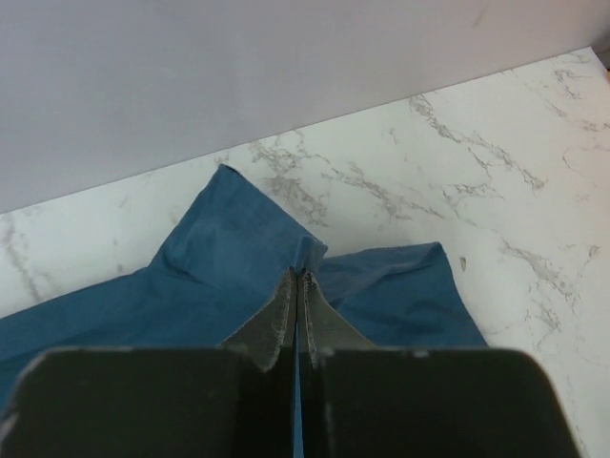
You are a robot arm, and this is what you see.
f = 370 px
[request] Can you tell how far the spot at pixel 377,377 is from the camera?
[reply] 0.032m
[request] Find the distance between the spot at pixel 550,98 and the camera.
[reply] 0.371m
[request] How far are the spot at pixel 550,98 and the spot at pixel 377,377 from each other?
[reply] 0.441m
